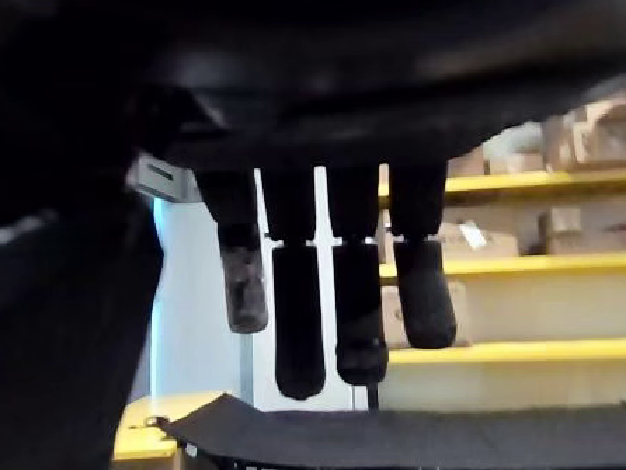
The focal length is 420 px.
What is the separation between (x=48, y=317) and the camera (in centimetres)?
5.1

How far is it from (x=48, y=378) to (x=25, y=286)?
13 millimetres

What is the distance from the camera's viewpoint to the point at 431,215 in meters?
0.127

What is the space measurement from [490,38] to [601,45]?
1.3cm

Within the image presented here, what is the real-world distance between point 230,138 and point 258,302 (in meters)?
0.070

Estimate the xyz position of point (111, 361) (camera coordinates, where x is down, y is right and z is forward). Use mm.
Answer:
(18, -29, 58)

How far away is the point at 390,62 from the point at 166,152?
0.035 m

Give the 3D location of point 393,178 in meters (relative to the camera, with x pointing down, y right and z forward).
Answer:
(-0.016, 0.023, 0.126)

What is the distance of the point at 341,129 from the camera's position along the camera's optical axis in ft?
0.210

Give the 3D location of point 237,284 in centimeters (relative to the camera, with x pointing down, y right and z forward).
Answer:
(1.5, -2.2, 12.3)

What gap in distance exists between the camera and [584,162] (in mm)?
1411

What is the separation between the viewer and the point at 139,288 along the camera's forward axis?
0.060 m

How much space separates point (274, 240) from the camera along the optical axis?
0.121m

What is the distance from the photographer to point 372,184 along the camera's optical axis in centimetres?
12.1

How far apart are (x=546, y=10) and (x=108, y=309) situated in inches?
2.50

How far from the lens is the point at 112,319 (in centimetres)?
5.6

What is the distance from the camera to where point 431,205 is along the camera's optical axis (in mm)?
125

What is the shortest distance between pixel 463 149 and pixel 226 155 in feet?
0.136
